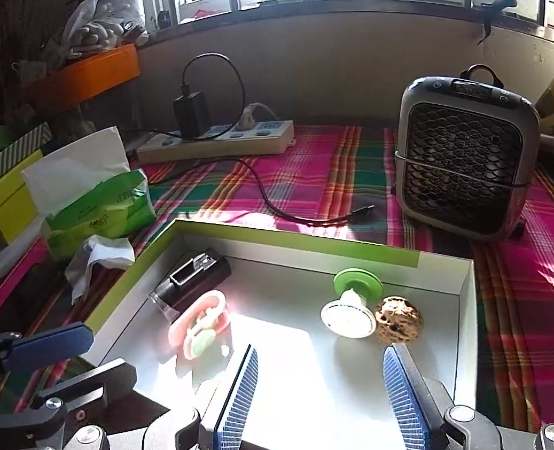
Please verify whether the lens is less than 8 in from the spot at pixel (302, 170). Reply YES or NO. NO
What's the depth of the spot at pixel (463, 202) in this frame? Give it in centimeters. 23.6 cm
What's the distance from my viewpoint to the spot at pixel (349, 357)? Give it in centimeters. 18.5 cm
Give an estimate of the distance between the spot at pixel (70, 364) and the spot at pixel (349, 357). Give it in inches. 8.6 in
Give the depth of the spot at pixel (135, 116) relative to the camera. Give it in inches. 26.6 in
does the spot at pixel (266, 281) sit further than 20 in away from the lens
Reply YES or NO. NO
